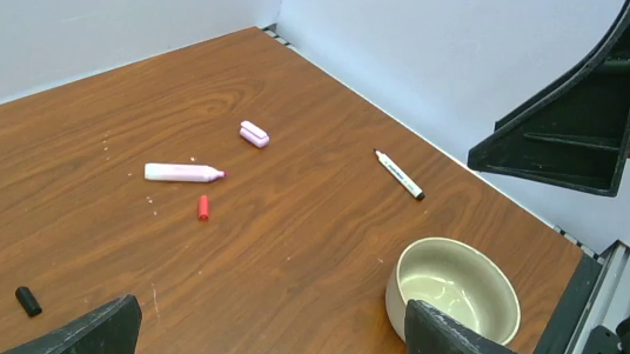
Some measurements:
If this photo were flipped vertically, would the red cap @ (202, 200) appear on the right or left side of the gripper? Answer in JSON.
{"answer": "left"}
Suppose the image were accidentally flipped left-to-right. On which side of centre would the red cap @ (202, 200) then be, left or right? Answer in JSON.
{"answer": "right"}
